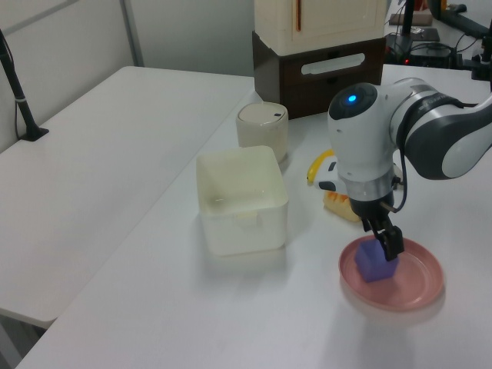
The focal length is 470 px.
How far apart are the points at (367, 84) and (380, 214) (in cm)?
23.3
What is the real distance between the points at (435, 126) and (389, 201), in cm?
19.1
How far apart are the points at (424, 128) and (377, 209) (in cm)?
18.9
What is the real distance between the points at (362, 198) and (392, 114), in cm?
14.4
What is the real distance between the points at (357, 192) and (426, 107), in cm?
17.1
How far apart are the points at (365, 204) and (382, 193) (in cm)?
3.7
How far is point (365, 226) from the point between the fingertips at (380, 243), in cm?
4.2
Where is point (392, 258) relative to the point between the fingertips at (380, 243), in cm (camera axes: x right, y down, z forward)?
1.0, 2.3, -4.3
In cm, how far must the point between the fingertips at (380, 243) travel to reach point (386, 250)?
6.8
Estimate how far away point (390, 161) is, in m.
0.717
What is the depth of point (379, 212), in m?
0.778
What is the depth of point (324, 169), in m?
0.788
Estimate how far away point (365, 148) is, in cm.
66.9
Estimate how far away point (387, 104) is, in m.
0.661
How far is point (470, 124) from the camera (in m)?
0.600
